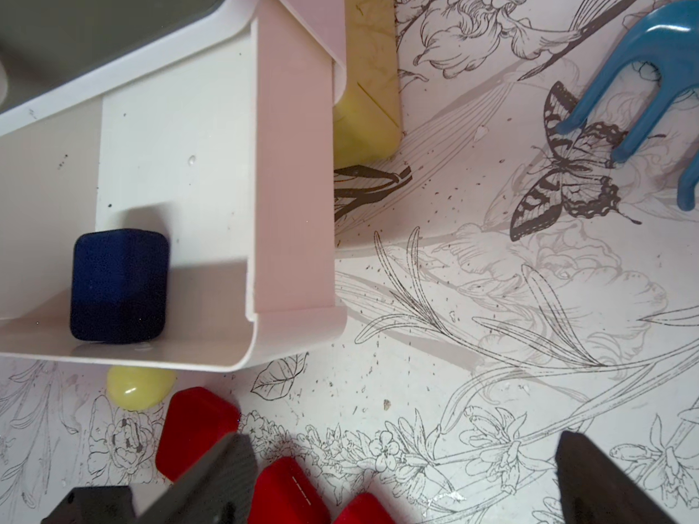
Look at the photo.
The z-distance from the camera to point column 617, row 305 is 181 millimeters.
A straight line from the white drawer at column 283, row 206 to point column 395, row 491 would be 185 millimeters long.
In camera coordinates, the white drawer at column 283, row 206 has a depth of 151 millimeters.
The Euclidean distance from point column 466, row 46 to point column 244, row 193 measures 168 millimeters.
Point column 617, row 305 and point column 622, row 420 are 55 millimeters apart.
